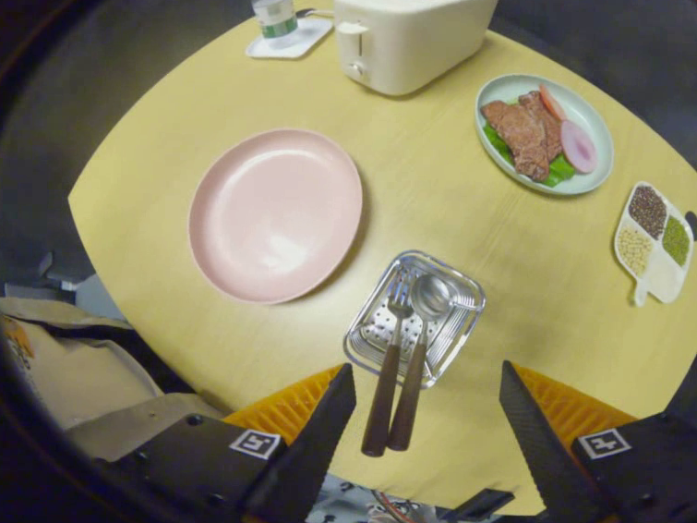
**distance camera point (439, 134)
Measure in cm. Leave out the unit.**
32.4

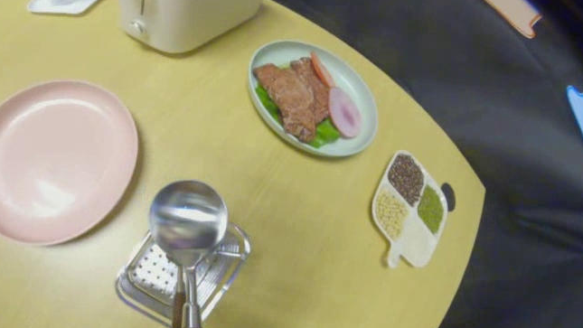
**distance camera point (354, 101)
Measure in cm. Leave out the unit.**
44.9

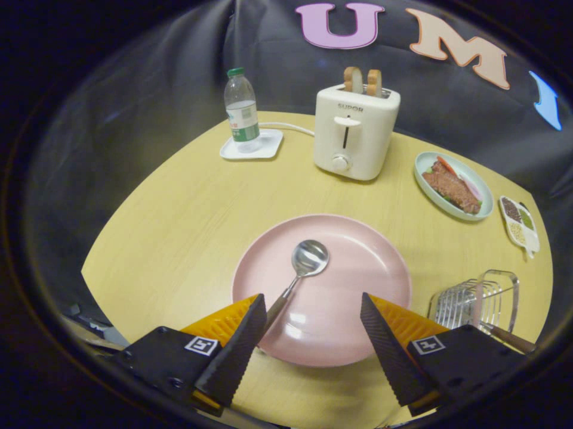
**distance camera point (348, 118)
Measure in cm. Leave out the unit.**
24.0

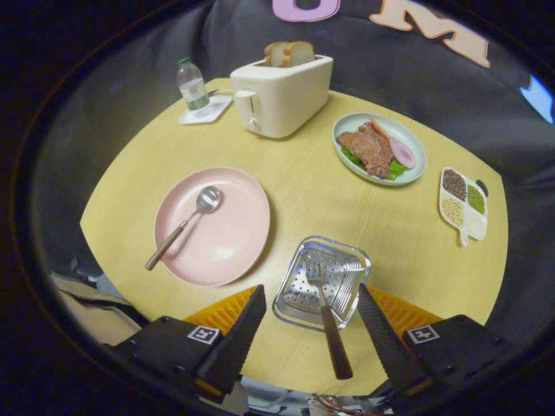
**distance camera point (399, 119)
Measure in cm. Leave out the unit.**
37.2

